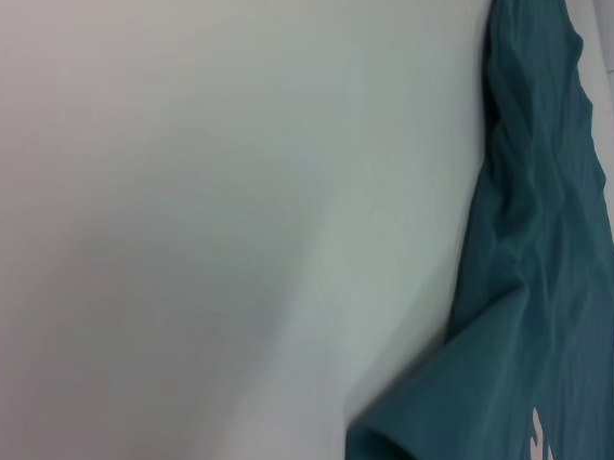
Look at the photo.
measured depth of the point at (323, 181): 20cm
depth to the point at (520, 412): 35cm
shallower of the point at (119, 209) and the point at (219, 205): The point at (119, 209)
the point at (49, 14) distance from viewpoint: 12cm
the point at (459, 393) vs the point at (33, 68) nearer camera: The point at (33, 68)
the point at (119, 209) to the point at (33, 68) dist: 3cm
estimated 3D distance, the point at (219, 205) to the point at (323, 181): 5cm
